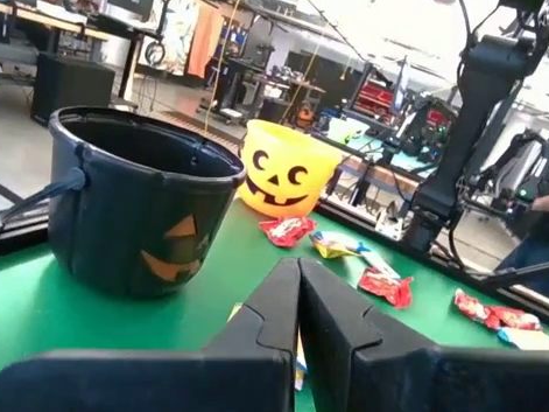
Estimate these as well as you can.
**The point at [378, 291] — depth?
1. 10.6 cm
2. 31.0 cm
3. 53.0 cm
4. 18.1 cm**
3. 53.0 cm

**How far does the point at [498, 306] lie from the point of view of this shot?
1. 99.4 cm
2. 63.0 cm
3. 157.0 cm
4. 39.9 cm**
2. 63.0 cm

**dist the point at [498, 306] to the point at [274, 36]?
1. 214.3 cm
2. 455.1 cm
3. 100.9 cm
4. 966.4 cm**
2. 455.1 cm

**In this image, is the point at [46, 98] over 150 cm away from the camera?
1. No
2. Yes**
2. Yes

